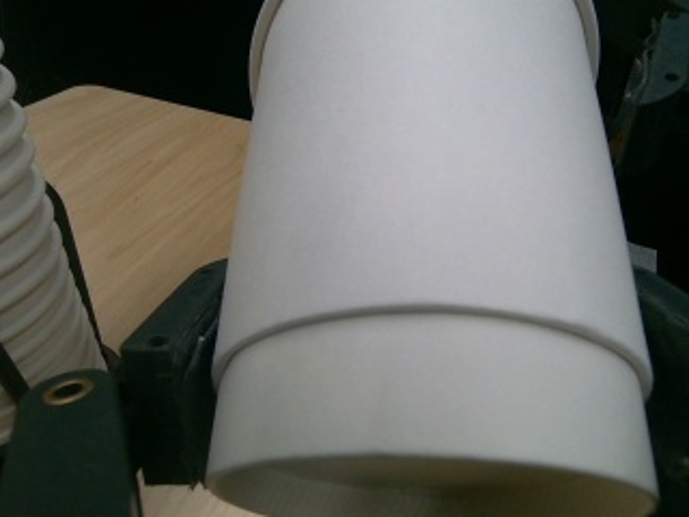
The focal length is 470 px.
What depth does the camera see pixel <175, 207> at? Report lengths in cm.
41.9 cm.
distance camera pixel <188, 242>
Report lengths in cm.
38.5 cm.
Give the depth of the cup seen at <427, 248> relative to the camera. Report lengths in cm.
5.2 cm.
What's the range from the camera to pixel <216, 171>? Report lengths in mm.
474 mm.
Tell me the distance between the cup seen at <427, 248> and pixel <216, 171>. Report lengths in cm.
45.2 cm.
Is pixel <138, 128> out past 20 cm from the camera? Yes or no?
Yes.
